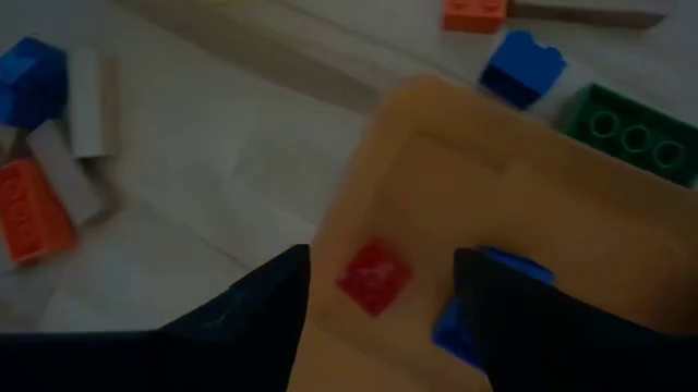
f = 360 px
- Which direction, left or right, would the small blue block seen at <527, 65> need to go to end up on the other side of the small orange brick seen at <37, 227> as seen by the camera?
= left
- If you crop this photo a little at a time from the bottom edge, which of the small blue block seen at <527, 65> or the small orange brick seen at <37, 227> gets cut off first?
= the small orange brick
- Counting pixel columns from the left edge, does the small orange brick seen at <37, 227> sit in a higher-numbered column than the small blue block seen at <527, 65>?
= no
